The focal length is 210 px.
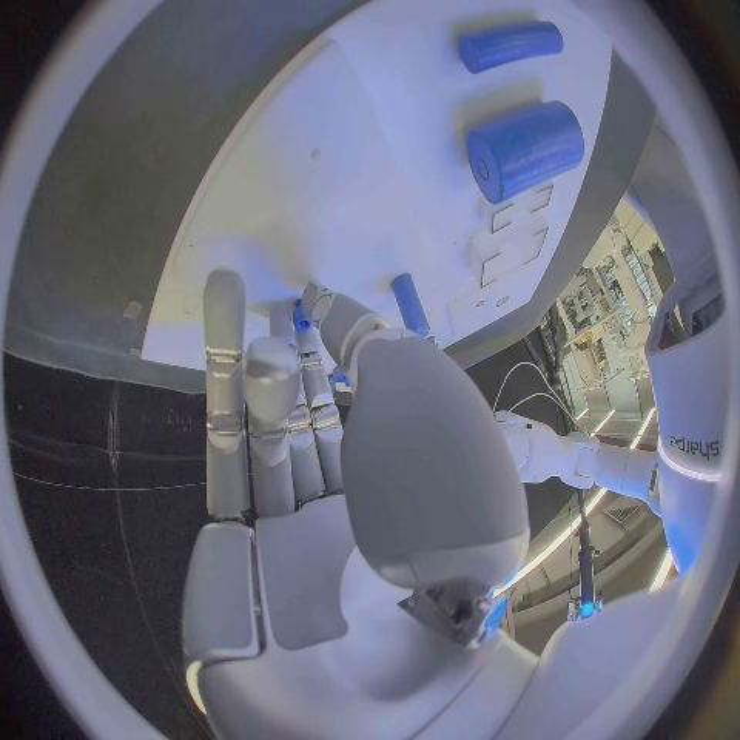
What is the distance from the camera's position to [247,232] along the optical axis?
0.298 ft

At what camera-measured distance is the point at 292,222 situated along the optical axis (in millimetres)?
98

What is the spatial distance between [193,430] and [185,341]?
0.67 metres

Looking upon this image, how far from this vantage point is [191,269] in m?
0.09

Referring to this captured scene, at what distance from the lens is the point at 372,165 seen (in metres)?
0.08

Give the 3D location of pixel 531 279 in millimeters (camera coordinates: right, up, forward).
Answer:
(249, 106, 237)

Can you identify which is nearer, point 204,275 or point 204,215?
point 204,215

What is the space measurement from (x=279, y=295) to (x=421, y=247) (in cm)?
10.9

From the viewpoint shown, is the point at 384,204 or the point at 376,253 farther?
the point at 376,253

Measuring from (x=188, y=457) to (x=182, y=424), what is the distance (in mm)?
95

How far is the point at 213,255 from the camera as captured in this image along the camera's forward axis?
0.09 meters

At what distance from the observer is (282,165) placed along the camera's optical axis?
2.79 inches

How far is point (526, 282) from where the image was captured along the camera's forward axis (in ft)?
0.79

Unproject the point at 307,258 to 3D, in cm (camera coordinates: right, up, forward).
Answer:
(-3.5, 5.7, 12.3)

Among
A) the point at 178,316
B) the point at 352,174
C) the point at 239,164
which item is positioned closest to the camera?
the point at 239,164

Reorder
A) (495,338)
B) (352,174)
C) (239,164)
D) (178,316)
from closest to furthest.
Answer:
(239,164)
(352,174)
(178,316)
(495,338)

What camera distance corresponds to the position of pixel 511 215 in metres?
0.11

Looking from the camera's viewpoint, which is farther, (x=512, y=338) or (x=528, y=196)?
(x=512, y=338)

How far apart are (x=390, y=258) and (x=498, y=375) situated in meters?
0.74

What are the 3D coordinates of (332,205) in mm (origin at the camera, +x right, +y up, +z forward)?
(-16, 70, 97)

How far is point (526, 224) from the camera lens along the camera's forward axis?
117mm

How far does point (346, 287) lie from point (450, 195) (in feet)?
0.31

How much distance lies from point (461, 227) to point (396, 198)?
2.47 inches
